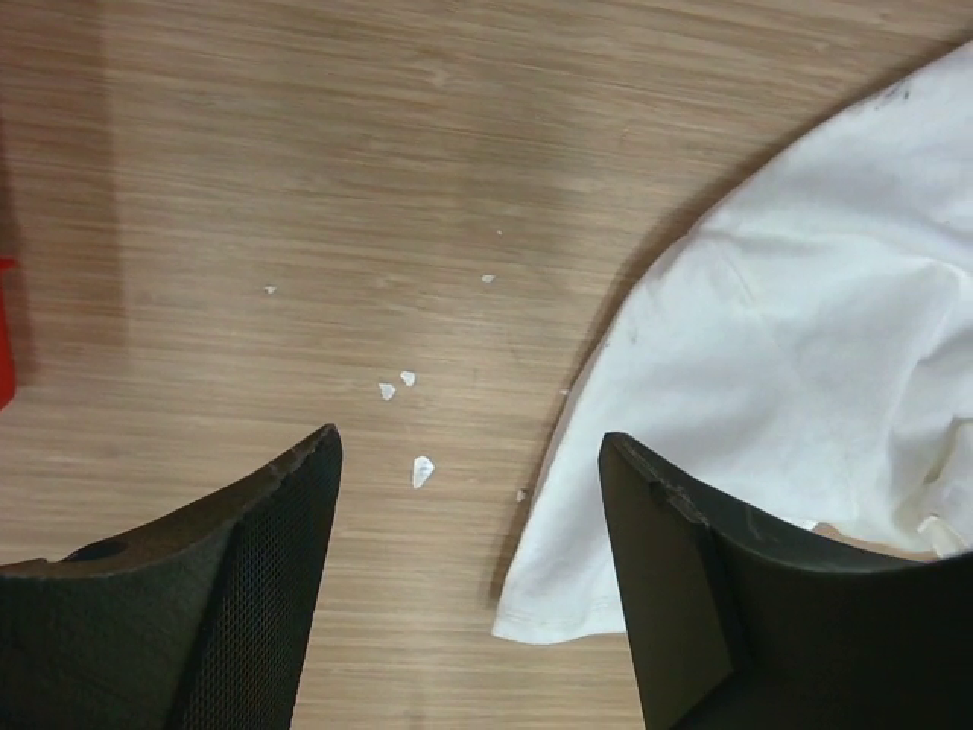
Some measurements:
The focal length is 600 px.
To line the gripper up with the cloth seen at (788, 356), it needs to move 12 centimeters to the right.
The approach-axis offset between the TCP and the cloth seen at (788, 356) is 7 centimeters.
